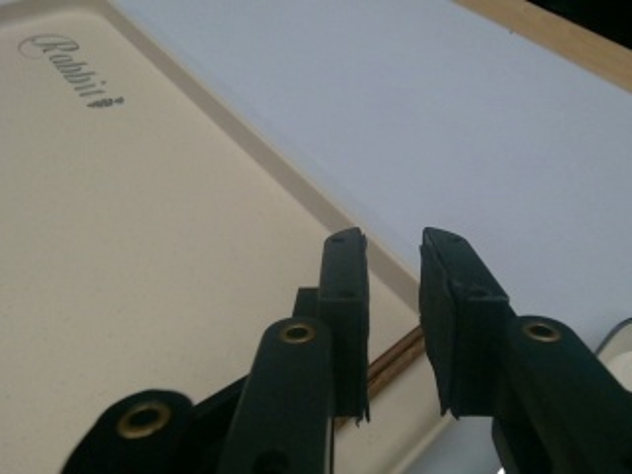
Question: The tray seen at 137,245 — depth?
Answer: 204 mm.

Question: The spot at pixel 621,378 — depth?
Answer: 164 mm.

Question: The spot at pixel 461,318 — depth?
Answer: 72 mm.

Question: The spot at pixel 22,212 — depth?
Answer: 216 mm.

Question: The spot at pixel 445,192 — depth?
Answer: 225 mm.

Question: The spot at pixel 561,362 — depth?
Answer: 59 mm.

